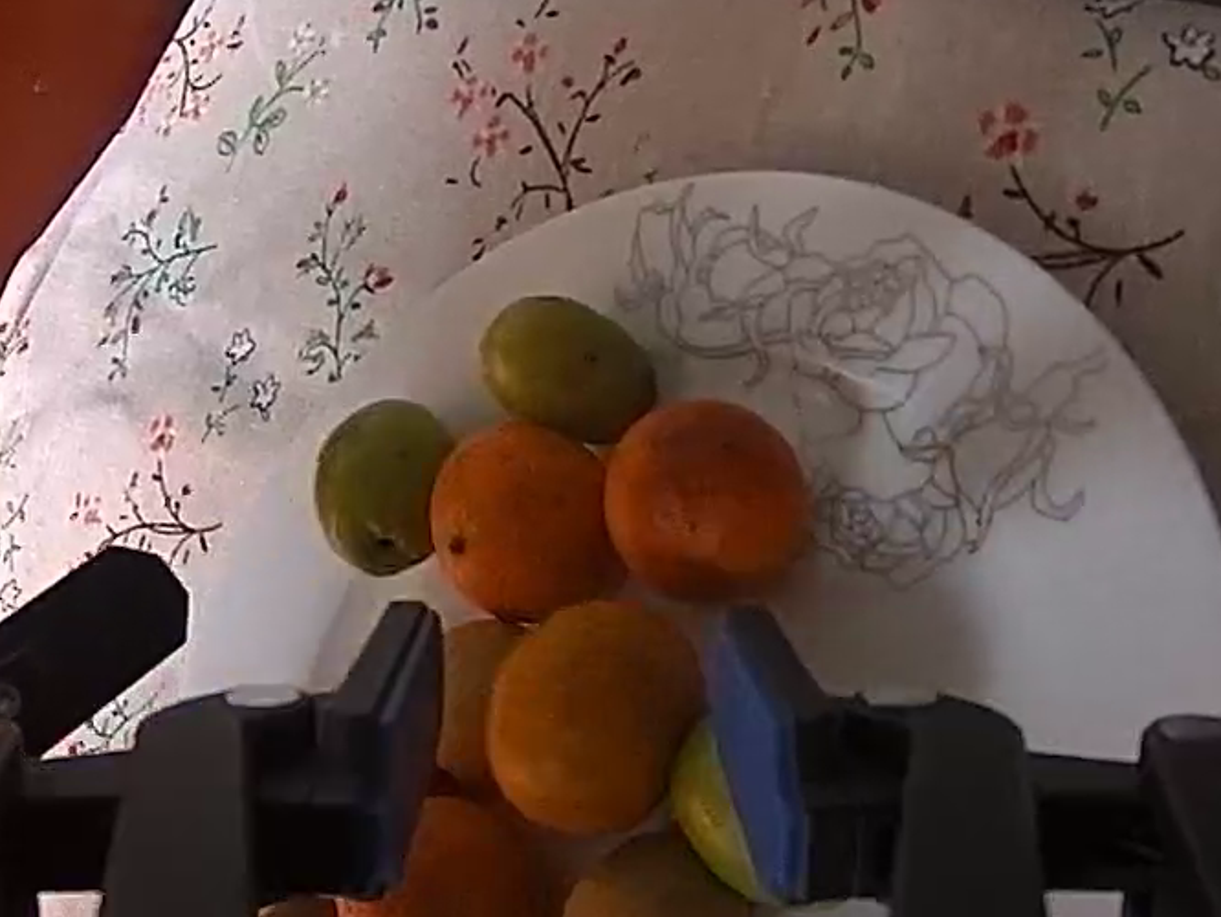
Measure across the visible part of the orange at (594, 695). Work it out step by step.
True size ≈ 3.6 cm
Opposite edges: (594, 600), (594, 840)
Size in the image = 840 - 600 = 240 px
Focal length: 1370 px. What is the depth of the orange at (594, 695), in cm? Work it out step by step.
Distance = focal length × true size / size in the image = 1370 × 3.6 / 240 = 20.6 cm
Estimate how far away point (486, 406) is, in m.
0.255
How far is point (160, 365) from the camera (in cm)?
34.6
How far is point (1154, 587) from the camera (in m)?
0.167
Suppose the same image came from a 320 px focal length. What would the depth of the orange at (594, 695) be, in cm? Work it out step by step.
Distance = focal length × true size / size in the image = 320 × 3.6 / 240 = 4.8 cm
